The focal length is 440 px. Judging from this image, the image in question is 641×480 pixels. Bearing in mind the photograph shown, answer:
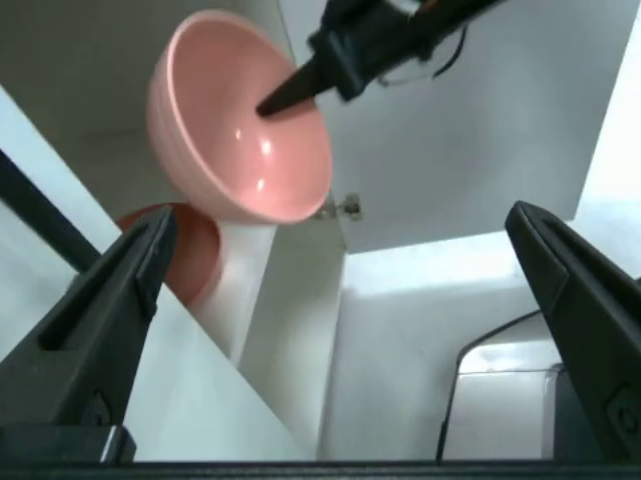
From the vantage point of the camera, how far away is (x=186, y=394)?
0.559ft

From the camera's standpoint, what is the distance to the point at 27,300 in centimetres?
10.0

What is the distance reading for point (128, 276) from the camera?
0.306ft

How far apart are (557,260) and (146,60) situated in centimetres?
51.8

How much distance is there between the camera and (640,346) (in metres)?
0.076

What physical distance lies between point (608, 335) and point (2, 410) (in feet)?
0.348

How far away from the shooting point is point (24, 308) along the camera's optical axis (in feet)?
0.326

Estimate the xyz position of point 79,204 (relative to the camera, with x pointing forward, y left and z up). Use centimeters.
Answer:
(12.0, 6.7, 1.0)

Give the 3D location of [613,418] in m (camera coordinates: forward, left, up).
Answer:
(0.084, -0.057, -0.035)

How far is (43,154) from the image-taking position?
0.351 ft

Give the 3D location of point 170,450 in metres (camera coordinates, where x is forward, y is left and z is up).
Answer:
(0.157, 0.055, -0.078)

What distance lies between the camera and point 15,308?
9.7cm

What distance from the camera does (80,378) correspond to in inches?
2.77

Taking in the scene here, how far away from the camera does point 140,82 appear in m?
0.522
